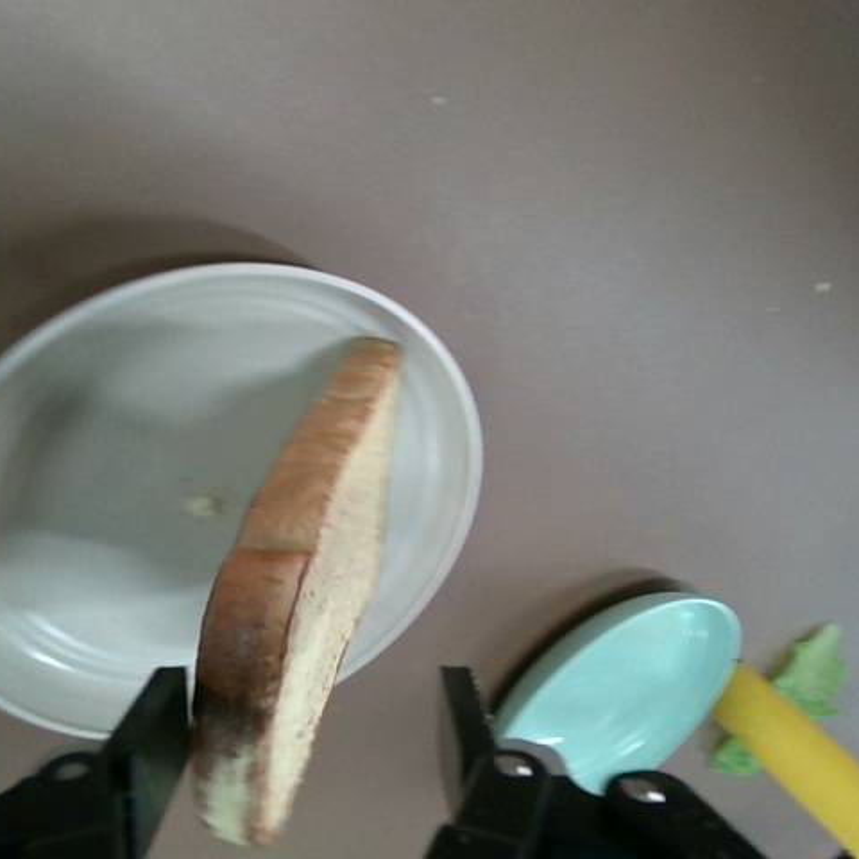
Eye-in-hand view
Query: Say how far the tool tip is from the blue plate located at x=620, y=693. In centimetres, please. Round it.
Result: About 41 cm
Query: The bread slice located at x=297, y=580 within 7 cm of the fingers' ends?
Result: Yep
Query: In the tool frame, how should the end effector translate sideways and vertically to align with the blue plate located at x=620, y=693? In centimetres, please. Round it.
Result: Right: 20 cm, then down: 15 cm
